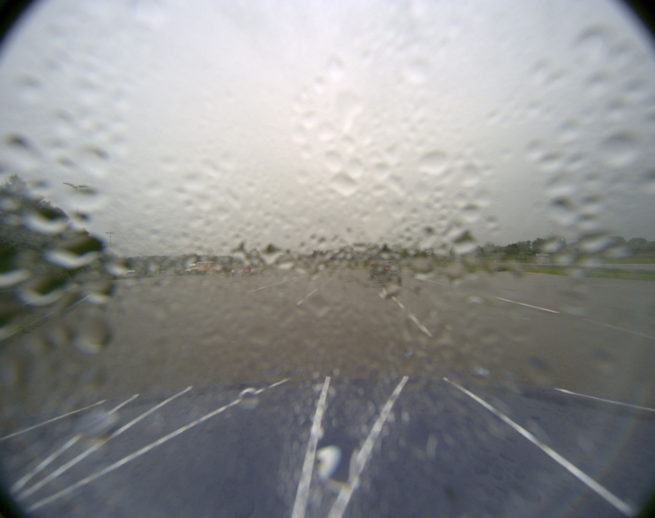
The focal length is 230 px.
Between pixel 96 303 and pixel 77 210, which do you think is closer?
pixel 96 303

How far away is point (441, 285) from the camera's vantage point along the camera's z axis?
1355 cm

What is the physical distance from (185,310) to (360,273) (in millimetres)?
21585

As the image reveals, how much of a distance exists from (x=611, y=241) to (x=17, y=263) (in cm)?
11616

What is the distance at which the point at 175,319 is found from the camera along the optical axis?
280 inches

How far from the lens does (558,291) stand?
9.48 m

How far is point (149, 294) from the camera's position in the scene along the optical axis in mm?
13453

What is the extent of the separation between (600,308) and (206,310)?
40.8 ft

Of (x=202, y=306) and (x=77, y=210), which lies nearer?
(x=202, y=306)

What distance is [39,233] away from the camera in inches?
482

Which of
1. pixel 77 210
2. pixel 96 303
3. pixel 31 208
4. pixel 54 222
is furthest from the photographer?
pixel 77 210

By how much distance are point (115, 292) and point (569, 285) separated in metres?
25.6

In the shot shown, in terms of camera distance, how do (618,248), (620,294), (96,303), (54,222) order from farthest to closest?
(618,248)
(54,222)
(96,303)
(620,294)

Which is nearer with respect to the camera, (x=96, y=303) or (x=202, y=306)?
(x=202, y=306)

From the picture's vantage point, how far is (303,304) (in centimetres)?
880

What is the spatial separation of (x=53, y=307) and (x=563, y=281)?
24.8 meters

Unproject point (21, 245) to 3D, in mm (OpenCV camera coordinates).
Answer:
(-15737, -822, 11762)

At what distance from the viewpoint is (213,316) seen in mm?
7379

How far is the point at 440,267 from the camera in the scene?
2877 cm

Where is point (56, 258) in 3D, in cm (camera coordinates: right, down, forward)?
(-1863, -23, 1575)

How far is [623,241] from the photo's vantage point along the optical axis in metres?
68.1

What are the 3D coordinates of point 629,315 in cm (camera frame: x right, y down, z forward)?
(754, 136, 577)

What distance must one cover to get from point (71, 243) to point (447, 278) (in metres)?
29.0
